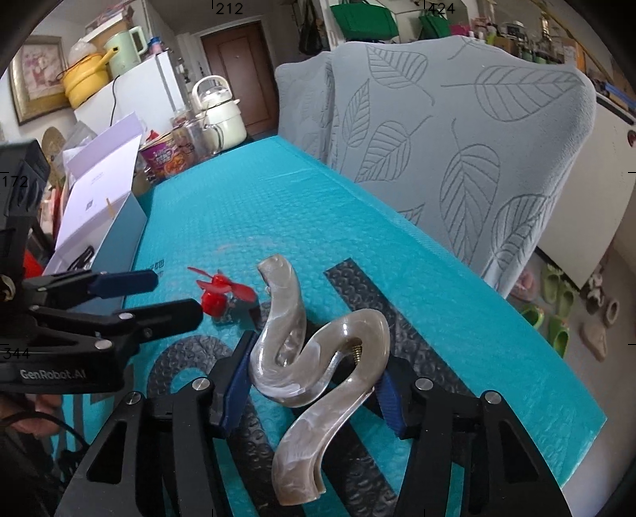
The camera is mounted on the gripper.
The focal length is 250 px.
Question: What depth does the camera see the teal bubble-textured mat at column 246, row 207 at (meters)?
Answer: 0.271

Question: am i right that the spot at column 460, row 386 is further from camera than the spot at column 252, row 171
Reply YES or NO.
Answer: NO

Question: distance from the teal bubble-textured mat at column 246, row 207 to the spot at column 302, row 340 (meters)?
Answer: 0.206

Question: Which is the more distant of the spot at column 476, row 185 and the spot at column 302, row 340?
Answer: spot at column 476, row 185

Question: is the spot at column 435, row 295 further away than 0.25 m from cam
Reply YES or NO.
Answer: NO

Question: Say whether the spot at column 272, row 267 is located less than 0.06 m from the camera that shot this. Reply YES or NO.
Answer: NO

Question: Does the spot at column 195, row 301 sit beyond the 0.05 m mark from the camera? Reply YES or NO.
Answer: YES

